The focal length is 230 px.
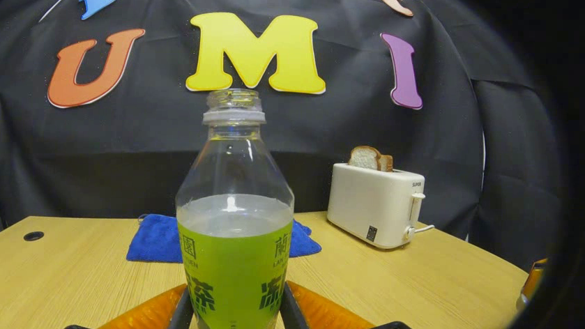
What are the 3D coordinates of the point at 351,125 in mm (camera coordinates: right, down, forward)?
(165, -123, 587)

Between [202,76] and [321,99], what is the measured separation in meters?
0.290

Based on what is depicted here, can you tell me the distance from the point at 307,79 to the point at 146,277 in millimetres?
568

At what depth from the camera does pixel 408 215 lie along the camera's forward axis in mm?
380

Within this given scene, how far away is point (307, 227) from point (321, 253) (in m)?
0.108

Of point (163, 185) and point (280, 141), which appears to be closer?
point (163, 185)

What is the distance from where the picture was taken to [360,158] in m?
0.488

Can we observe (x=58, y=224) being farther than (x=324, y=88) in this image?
No

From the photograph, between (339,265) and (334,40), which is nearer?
(339,265)

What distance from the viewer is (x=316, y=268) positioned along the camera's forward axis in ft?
0.975

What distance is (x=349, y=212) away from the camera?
0.453 meters

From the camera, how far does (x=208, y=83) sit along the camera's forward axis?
0.444m

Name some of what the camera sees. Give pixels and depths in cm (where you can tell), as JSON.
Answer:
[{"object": "water bottle", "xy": [235, 234]}, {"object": "toaster", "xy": [376, 204], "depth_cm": 39.6}, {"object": "table", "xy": [66, 275], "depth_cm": 13.8}, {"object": "towel", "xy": [156, 240], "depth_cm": 30.8}]

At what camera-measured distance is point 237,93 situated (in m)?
0.102

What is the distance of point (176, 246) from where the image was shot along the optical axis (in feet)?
0.992

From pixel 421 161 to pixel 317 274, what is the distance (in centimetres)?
60.8

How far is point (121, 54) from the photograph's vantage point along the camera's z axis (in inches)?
14.78

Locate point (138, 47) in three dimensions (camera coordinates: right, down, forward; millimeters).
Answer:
(-345, -365, 390)
